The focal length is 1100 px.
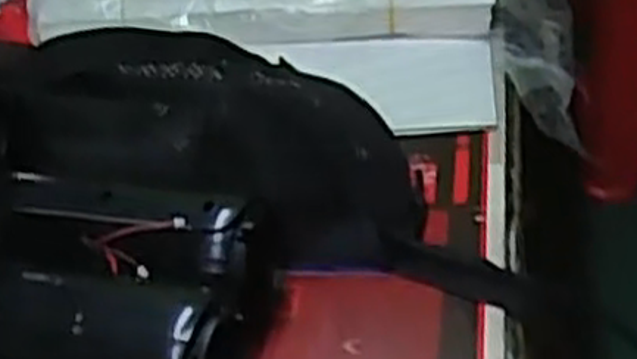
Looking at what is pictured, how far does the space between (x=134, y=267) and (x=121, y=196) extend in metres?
0.043

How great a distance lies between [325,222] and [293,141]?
0.045 meters

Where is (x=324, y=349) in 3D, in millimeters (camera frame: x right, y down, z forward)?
(3, 78, 510)

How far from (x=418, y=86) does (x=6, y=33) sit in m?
0.320

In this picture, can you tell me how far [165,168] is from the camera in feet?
1.905

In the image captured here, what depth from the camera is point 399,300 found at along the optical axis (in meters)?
0.533

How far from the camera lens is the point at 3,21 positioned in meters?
0.806

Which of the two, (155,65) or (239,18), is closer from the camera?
(155,65)

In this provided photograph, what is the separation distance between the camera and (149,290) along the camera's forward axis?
462mm

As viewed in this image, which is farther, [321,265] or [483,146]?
[483,146]

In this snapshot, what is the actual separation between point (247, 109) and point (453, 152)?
0.436 ft

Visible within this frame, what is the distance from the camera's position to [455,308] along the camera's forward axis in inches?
20.44

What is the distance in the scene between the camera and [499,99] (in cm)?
64.9

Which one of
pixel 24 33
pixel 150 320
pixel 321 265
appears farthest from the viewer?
pixel 24 33

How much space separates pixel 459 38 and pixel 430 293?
235 millimetres

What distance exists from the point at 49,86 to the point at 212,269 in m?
0.179

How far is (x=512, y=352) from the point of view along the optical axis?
49.3cm

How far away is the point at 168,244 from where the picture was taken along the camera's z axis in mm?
489

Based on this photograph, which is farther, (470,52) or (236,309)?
(470,52)

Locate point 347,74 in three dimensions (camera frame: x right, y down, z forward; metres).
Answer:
(0.018, -0.066, 0.682)

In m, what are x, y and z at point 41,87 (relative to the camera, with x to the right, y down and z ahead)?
(-0.153, -0.051, 0.603)

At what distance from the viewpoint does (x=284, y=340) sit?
516 millimetres

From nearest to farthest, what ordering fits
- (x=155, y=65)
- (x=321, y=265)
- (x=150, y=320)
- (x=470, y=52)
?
(x=150, y=320)
(x=321, y=265)
(x=155, y=65)
(x=470, y=52)
